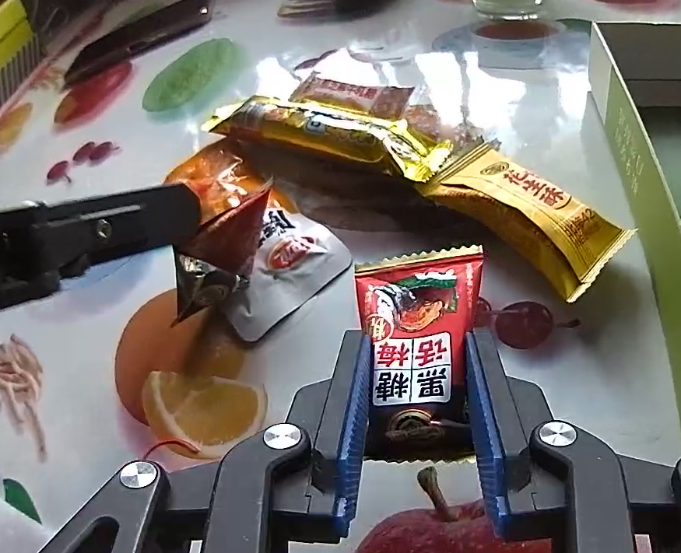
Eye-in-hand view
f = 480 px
Query: Work out how far point <333, 114> is from the camera's viewpoint. (in centimetres) No need to be exact. Return JSON.
Result: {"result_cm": 21}
Query: Point <266, 5> vs point <555, 381>: how much deeper into the scene is the first in centimetres? No need to be exact. Return JSON.
Result: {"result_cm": 22}
Query: the camera and the box seen at <633, 126> less than 8 cm apart? Return JSON.
Result: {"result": false}
